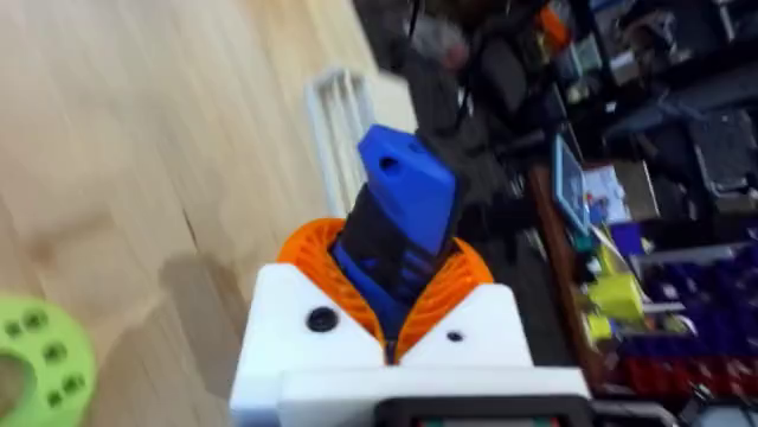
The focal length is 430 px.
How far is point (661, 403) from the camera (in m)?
2.226
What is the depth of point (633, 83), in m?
3.189
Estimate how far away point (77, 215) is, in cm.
25.1
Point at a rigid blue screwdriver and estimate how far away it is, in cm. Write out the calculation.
Position in the image: (397, 231)
Opposite edges: (345, 224), (443, 249)
Size in pixels = √((443 - 345)² + (249 - 224)²) = 101 px
Actual size ≈ 3.9 cm
Depth = focal length × actual size / size in pixels = 430 × 3.9 / 101 = 16.6 cm
